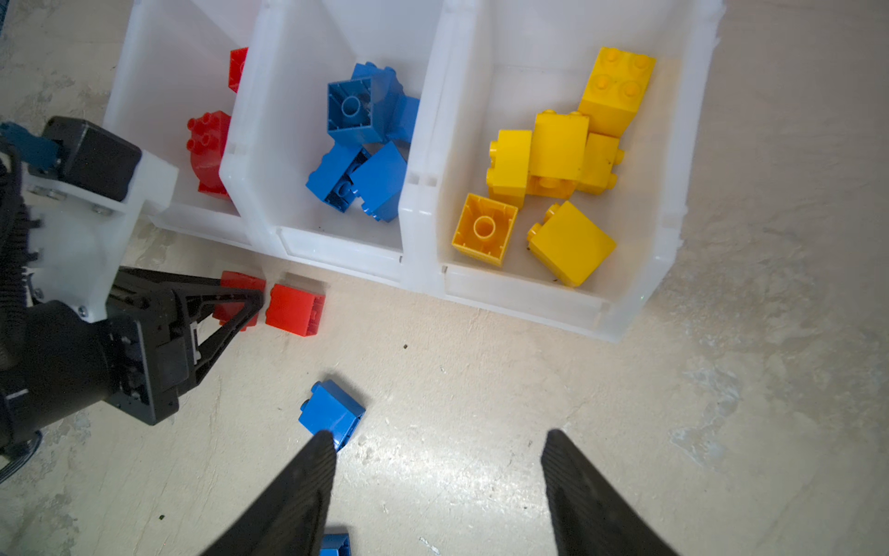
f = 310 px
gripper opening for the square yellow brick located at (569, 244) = 0.04 m
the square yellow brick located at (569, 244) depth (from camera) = 0.19 m
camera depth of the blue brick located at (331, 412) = 0.23 m
